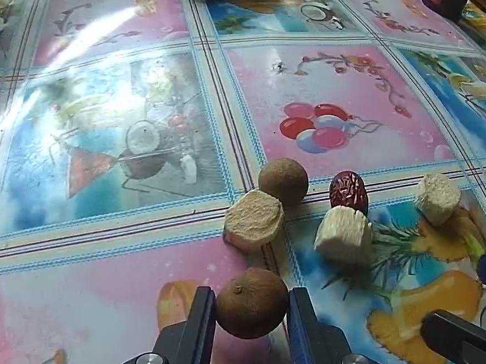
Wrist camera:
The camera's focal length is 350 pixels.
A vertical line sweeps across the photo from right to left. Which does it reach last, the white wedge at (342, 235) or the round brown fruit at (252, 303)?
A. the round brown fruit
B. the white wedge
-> A. the round brown fruit
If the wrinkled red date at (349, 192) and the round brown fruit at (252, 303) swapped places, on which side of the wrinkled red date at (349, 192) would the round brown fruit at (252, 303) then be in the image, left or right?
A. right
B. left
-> A. right
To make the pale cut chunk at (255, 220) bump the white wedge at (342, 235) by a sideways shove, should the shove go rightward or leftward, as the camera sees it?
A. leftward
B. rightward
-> B. rightward
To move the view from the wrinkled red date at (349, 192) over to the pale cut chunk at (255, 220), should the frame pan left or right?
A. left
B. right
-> A. left
